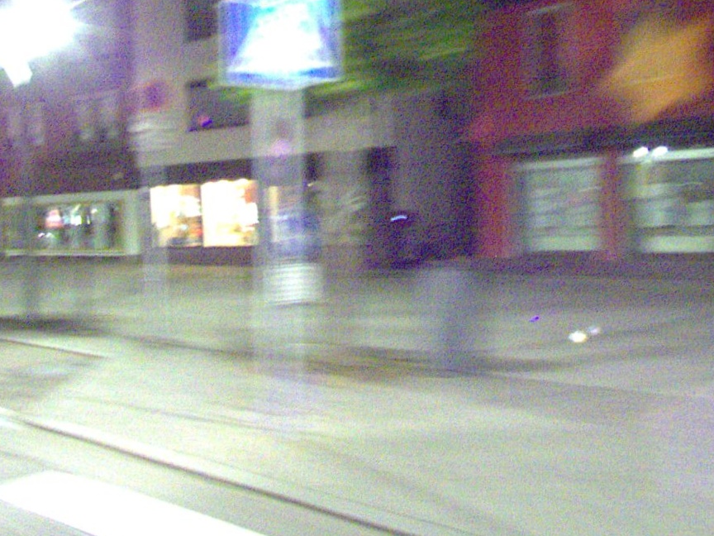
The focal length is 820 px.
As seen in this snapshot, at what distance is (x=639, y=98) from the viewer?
54.4 feet

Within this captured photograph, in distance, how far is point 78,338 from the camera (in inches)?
425

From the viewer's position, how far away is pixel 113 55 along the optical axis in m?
27.3

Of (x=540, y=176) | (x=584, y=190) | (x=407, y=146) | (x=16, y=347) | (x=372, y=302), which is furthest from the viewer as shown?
(x=407, y=146)

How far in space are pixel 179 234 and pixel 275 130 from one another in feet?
20.1

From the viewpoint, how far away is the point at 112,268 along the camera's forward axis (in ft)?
86.7

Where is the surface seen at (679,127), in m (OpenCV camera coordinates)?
(6.09, -2.57, 15.37)

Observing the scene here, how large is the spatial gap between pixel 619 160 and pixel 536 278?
3064 mm

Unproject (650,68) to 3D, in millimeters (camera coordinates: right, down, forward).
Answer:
(5967, -3937, 16463)

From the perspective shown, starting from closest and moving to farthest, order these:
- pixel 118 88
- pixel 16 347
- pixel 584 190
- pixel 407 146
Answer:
pixel 16 347 → pixel 584 190 → pixel 407 146 → pixel 118 88

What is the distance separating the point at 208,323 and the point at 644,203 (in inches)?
386

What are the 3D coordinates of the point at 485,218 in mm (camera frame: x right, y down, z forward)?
(3383, -1263, 21598)

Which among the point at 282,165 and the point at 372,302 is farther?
the point at 282,165

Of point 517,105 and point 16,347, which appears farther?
point 517,105

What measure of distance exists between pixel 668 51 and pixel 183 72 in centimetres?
1512

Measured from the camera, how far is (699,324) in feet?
36.8

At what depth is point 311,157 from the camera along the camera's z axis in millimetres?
22693

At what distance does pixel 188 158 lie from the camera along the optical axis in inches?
1011

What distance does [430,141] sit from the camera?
2329 cm

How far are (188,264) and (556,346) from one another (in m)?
17.9

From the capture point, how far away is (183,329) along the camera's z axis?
11825mm

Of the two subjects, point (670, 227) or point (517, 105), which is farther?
point (517, 105)

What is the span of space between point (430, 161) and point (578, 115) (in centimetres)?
626
